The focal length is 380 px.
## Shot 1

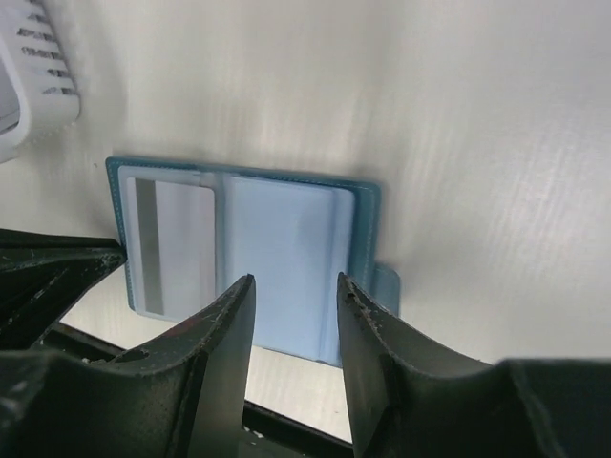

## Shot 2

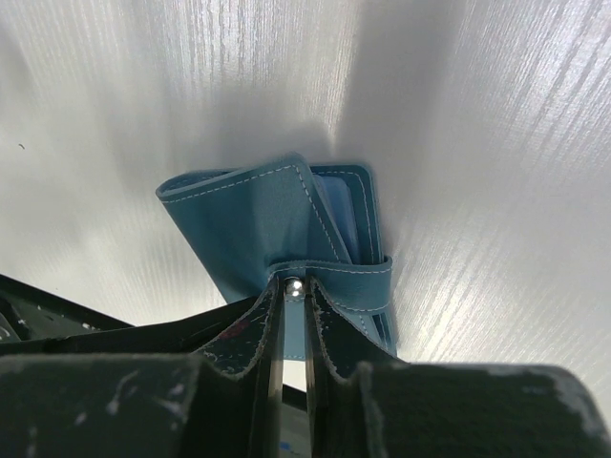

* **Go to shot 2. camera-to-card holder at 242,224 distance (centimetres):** 14
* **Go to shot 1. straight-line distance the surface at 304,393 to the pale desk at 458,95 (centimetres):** 19
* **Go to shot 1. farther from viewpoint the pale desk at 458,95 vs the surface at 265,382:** surface at 265,382
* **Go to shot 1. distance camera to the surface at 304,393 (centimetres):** 23
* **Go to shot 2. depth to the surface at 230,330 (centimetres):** 9
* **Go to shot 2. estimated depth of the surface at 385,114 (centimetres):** 11
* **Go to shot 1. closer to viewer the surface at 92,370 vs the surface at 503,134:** surface at 92,370
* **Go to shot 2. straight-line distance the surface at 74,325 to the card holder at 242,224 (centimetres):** 22
